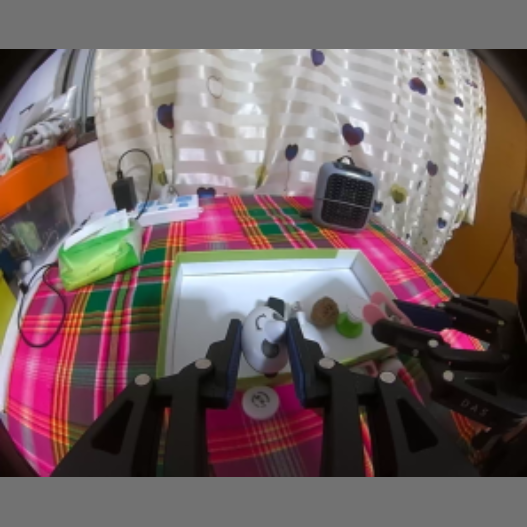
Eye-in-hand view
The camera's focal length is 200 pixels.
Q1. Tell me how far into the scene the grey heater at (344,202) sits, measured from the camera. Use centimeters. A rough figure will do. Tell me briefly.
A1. Approximately 33 centimetres.

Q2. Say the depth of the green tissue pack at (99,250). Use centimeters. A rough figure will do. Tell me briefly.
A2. I'd say 21 centimetres.

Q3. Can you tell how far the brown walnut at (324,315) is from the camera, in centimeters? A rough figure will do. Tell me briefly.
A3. Around 19 centimetres.

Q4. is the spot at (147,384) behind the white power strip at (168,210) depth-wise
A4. Nope

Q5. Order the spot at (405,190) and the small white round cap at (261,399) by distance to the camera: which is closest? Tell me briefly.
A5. Should be the small white round cap at (261,399).

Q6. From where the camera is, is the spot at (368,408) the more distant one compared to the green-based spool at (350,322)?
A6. Nope

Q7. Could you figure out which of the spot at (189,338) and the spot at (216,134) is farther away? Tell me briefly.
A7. The spot at (216,134), by depth.

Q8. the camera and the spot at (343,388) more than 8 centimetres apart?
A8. Nope

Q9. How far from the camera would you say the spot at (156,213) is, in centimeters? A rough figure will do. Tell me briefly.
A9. Depth: 33 centimetres.

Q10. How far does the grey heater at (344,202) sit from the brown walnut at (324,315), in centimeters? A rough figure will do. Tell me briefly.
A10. Just about 24 centimetres.

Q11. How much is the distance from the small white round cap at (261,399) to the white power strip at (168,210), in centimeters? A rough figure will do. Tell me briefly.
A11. It comes to 34 centimetres.

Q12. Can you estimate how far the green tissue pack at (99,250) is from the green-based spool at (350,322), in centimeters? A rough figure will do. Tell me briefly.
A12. Looks like 33 centimetres.

